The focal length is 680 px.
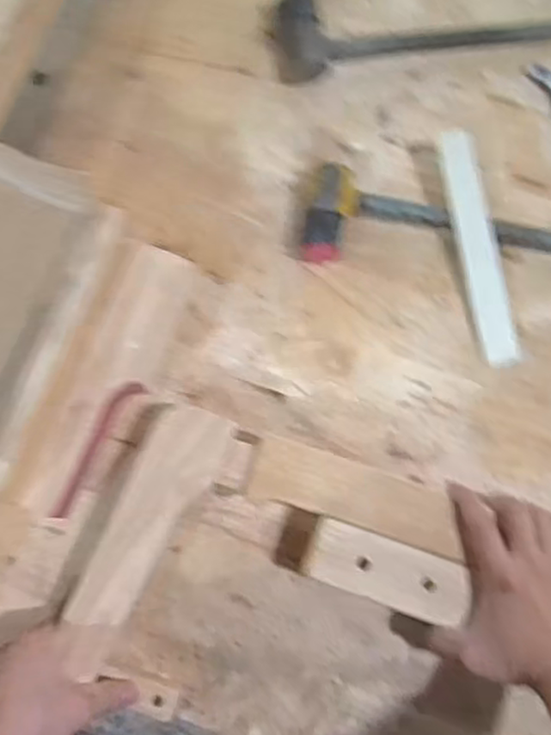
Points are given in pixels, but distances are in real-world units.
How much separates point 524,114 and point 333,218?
244 mm

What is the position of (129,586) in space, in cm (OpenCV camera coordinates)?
(-11.7, 17.1, 55.6)

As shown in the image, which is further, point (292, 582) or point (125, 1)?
point (125, 1)

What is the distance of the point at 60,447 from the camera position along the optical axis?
54.7cm

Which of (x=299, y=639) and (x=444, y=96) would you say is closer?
(x=299, y=639)

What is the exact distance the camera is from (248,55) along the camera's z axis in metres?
0.708

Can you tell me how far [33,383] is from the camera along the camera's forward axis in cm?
50.6

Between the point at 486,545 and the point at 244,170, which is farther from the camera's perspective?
the point at 244,170

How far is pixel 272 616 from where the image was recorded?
0.600 m

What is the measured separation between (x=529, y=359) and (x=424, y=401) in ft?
0.372

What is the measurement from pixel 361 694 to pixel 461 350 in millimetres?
312

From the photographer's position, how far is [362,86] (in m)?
0.708

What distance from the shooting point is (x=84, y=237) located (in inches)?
20.69

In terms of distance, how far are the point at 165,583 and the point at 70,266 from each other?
282 mm

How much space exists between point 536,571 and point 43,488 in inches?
15.06

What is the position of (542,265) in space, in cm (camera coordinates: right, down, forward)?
(26.5, -10.4, 69.1)

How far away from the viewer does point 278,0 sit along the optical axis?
70.3 cm

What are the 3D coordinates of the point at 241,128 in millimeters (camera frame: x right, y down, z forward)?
(-36, -247, 684)

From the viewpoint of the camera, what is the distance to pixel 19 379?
501mm

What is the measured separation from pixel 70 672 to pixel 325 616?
21.1 centimetres

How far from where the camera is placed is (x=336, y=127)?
0.699m
